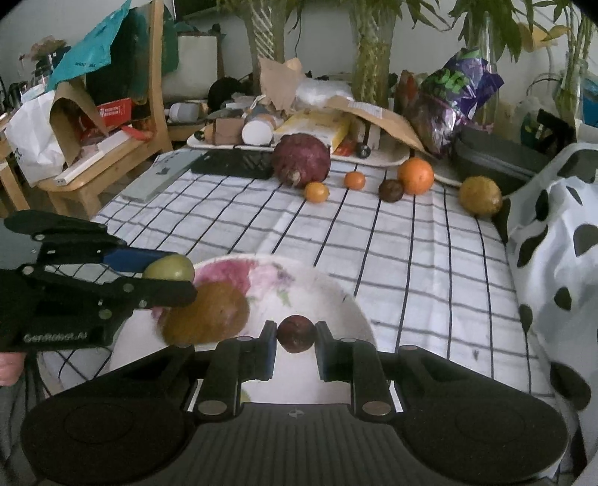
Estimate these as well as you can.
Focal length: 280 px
Input: If the smooth orange fruit @ 416,174 slid sideways at a constant speed, which way, right or left, would get it out of the photo later?
[1] right
[2] left
Output: [2]
Input: Would the smooth orange fruit @ 416,174 need a longer hook than the large brown fruit @ 219,314 to pull it in to the camera?
[1] no
[2] yes
Output: [2]
Input: One person says the dark brown round fruit @ 295,333 is left of the smooth orange fruit @ 416,174 in the camera view; another says right. Which word did the mistaken person use: left or right?
[1] left
[2] right
Output: [2]
Input: In a largest-first ranking, would it be wrong to place the dark brown round fruit @ 295,333 ahead of the smooth orange fruit @ 416,174?
[1] no
[2] yes
Output: [2]
